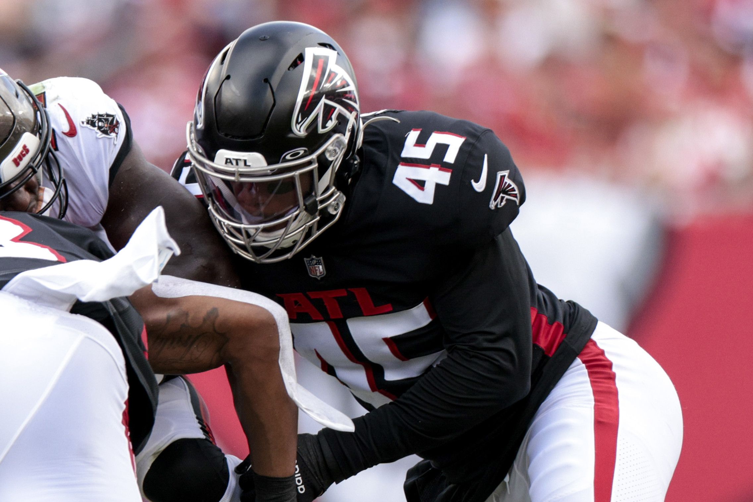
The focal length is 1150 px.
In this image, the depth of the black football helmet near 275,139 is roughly 1.44 meters.
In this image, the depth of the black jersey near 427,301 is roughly 1.54 meters.
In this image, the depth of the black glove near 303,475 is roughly 1.55 meters.
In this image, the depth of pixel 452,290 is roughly 1.50 meters.
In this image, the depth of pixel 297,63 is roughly 1.48 meters.
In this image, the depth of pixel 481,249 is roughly 1.49 meters.
